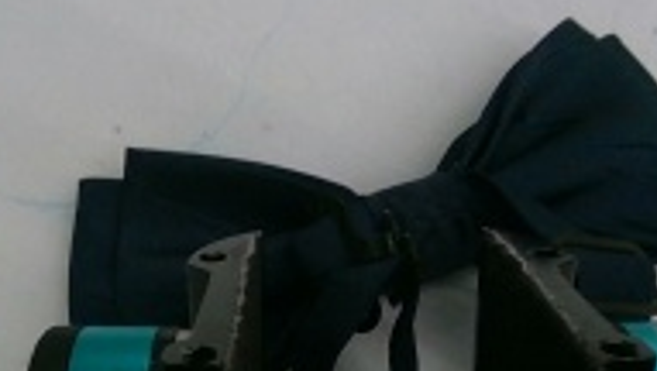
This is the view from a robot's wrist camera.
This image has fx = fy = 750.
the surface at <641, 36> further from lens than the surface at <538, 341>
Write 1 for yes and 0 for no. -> 1
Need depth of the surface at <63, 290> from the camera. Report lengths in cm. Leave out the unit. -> 12.9
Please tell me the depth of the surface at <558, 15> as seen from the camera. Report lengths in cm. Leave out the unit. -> 16.5
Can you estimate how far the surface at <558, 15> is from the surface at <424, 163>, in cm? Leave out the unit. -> 4.7
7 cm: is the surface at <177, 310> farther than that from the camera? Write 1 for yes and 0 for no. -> 1
